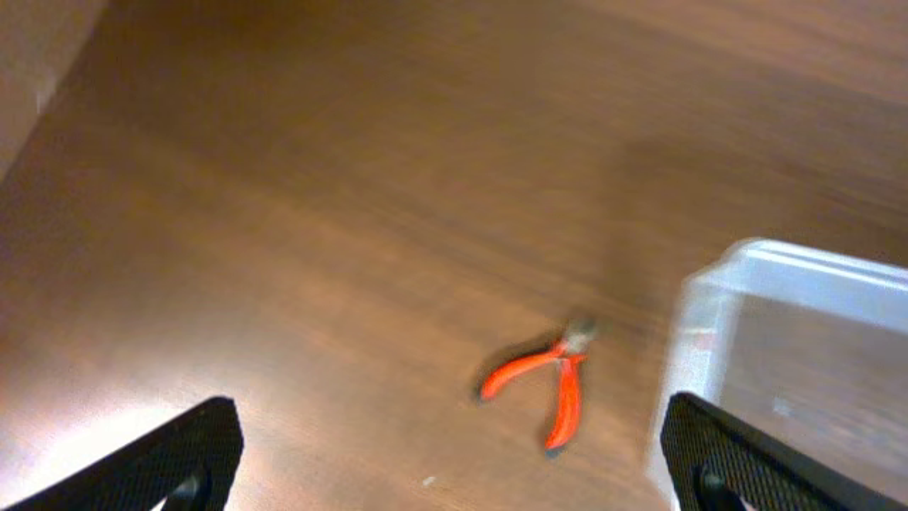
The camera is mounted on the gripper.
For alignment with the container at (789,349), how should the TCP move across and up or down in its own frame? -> The gripper should go 26.0 cm right and 14.9 cm down.
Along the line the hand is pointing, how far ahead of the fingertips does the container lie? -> The container: 21.7 cm.
